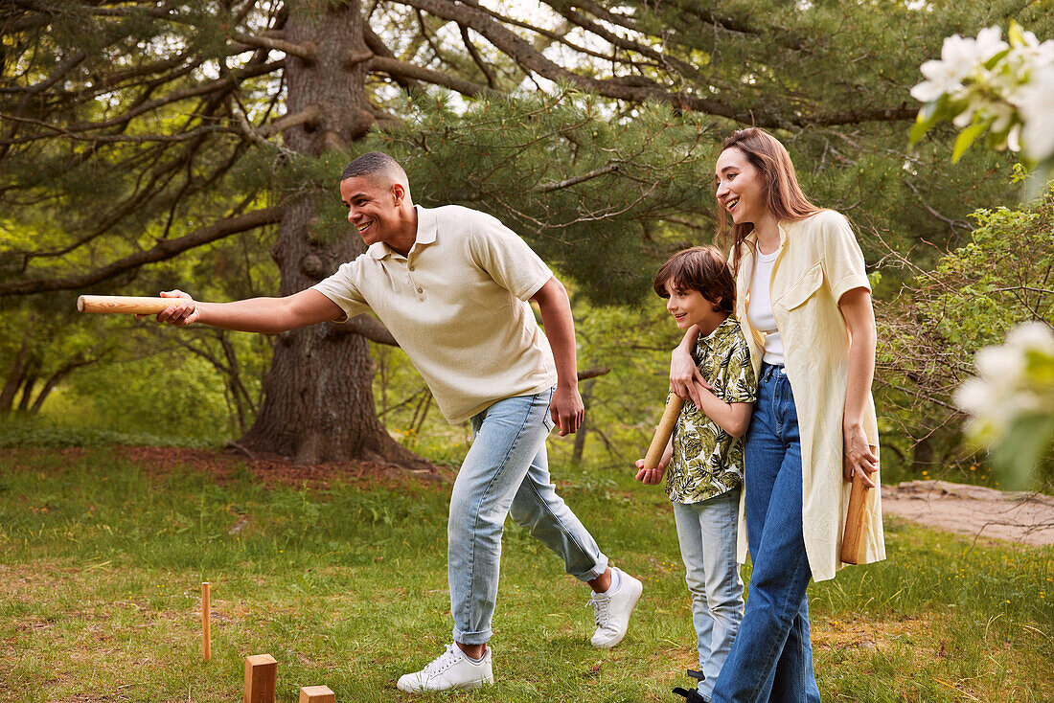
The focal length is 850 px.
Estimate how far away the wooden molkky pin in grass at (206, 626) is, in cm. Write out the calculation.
Edge pixels: (205, 581), (206, 661)
Real size ≈ 30.2 cm
Size in pixels = sqrt((206 - 205)^2 + (661 - 581)^2) = 80 px
Distance = focal length * real size / size in pixels = 850 * 30.2 / 80 = 320.9 cm
